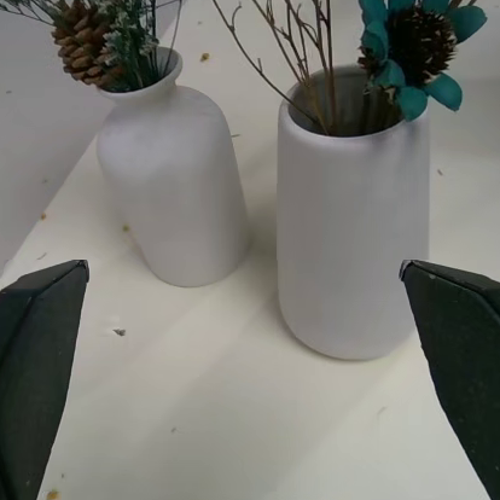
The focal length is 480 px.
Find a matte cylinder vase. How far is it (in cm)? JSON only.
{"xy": [166, 149], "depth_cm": 23.1}
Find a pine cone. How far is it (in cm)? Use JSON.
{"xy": [80, 32], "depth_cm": 19.5}
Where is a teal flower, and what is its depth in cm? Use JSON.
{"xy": [410, 40], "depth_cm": 14.6}
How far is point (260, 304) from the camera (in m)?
0.280
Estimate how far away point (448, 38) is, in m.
0.140
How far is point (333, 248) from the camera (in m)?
0.196
